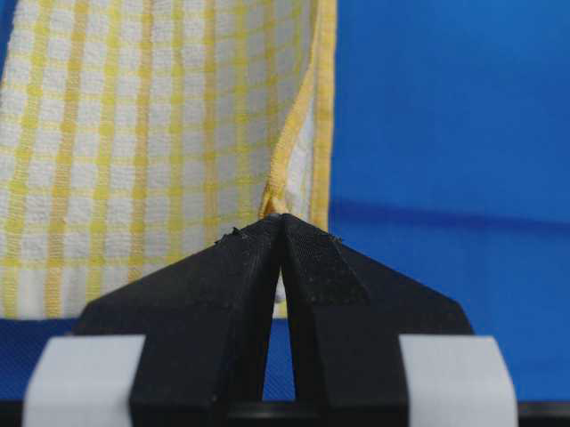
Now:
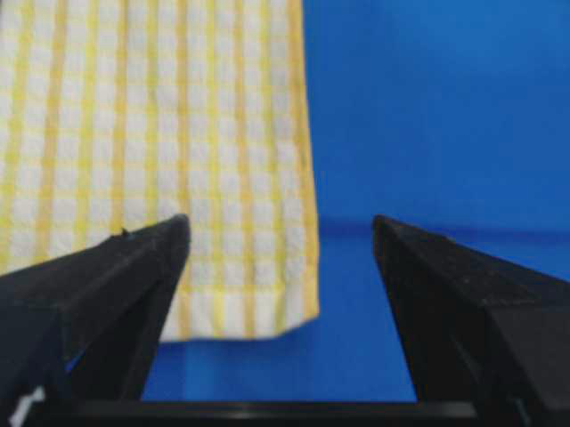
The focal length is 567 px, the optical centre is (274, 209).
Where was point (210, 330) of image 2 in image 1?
hidden
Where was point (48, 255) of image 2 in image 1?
[67, 223]
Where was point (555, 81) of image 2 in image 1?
out of view
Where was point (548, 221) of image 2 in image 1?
out of view
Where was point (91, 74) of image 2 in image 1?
[113, 38]
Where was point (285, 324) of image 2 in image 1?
hidden
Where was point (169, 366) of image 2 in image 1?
hidden
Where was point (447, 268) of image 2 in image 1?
on the gripper
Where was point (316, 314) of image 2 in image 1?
hidden
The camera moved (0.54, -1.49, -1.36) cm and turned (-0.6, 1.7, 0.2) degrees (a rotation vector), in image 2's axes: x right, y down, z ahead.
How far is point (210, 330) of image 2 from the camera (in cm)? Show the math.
Same point in image 1: hidden, so can't triangulate
Estimated depth ≈ 23.4 cm
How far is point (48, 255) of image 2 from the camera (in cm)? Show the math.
Same point in image 1: (67, 223)
Lens distortion: small
Without the rotation = (67, 223) rotated by (0.6, -1.7, -0.2) degrees = (48, 218)
Parallax in y = 218 - 255 = -37 px
Pixels from centre = 218 - 209 = 9 px
Depth = (focal length × move down - pixels from centre × move ahead) / parallax = (567 × (-1.49) - 9 × (-1.36)) / (-37) = (-844.83 - (-12.24)) / (-37) = -832.59 / (-37) = 22.5 cm
